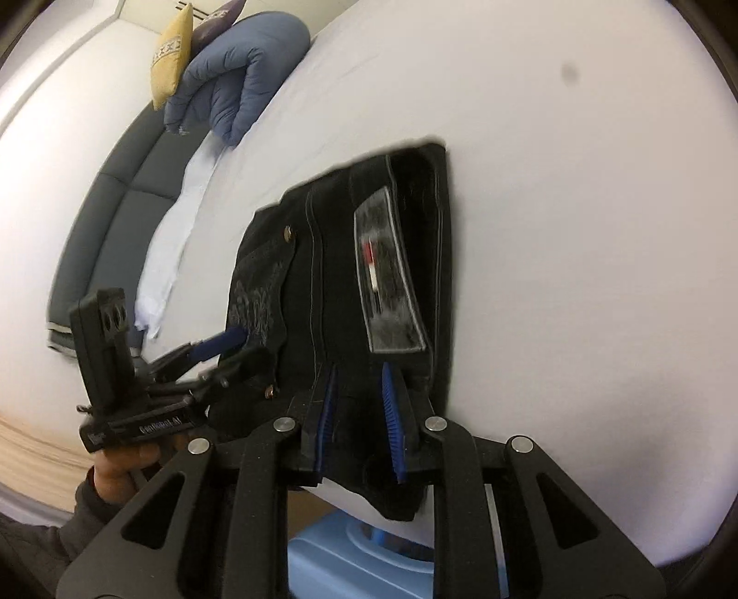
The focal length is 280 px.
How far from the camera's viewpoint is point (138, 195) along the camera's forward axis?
1.316 metres

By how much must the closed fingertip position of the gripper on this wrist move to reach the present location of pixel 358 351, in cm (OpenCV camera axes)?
(-0.8, -1.4, 2.6)

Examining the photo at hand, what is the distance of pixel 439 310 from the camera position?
0.445 feet

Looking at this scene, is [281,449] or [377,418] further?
[377,418]

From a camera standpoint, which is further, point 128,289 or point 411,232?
point 128,289

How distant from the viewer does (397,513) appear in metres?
0.114

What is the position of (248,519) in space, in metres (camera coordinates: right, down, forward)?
(-0.025, 0.043, 0.043)

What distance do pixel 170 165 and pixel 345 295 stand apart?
2.109 metres

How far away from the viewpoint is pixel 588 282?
10.0 cm

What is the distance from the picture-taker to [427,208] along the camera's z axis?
147 mm

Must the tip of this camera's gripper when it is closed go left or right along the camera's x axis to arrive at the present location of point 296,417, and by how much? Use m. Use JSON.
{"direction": "left", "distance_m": 0.025}

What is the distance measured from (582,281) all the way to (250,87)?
1239 millimetres

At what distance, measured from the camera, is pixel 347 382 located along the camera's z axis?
153 millimetres

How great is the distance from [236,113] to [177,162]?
3.154ft

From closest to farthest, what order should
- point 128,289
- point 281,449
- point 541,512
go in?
point 541,512 → point 281,449 → point 128,289

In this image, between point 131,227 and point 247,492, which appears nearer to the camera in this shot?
point 247,492

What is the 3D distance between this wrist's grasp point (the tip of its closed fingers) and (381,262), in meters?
0.063

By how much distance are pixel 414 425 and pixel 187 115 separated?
159.2 cm

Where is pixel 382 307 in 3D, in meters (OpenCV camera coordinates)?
(0.006, -0.002, 0.145)

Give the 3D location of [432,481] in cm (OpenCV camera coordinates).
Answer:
(1.7, 4.7, 6.8)

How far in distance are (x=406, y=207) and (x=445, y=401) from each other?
0.337 feet

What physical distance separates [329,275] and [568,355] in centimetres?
14.0

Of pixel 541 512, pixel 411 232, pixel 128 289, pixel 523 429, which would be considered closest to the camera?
pixel 541 512

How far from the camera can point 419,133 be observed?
8.21 inches

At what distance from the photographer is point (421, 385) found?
12.8 cm

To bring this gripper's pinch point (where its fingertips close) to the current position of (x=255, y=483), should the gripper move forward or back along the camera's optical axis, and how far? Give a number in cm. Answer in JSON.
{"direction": "back", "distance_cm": 7.5}

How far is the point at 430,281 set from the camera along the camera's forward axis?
0.139m
